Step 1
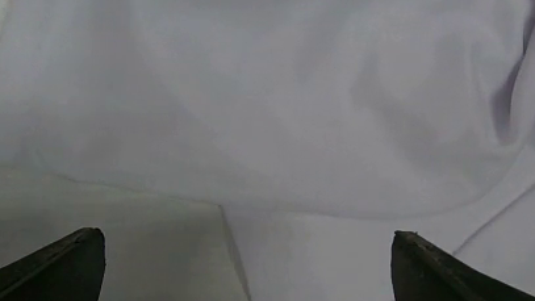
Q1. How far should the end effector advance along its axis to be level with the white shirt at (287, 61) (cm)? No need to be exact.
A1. 10 centimetres

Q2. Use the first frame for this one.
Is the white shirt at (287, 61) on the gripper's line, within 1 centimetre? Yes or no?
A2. no

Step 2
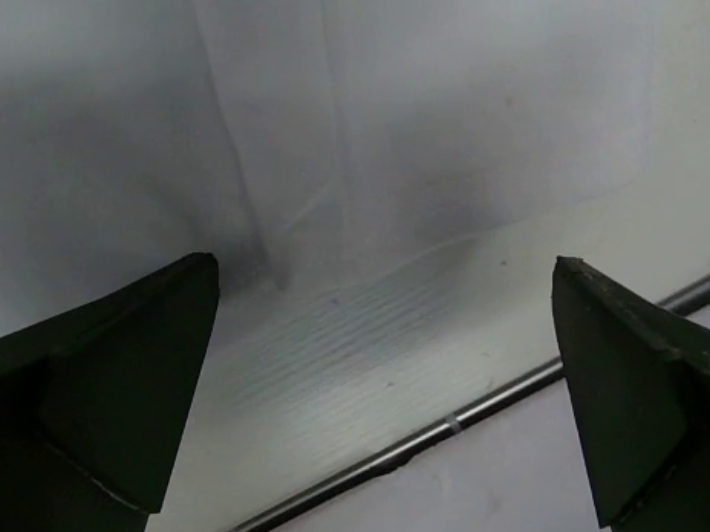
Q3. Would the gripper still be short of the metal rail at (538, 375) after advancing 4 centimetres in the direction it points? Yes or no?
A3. no

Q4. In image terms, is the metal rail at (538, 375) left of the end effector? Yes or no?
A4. no

